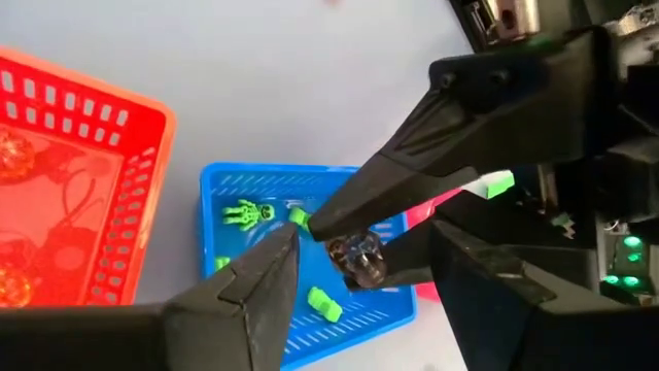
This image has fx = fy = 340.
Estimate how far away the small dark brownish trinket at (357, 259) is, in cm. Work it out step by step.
True size ≈ 1.8 cm
Edges: (352, 235), (364, 288)
Size in the image = √((364 − 352)² + (288 − 235)²) = 54 px
Distance = focal length × true size / size in the image = 340 × 1.8 / 54 = 11.3 cm
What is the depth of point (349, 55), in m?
0.331
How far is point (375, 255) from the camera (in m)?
0.107
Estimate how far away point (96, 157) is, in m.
0.185
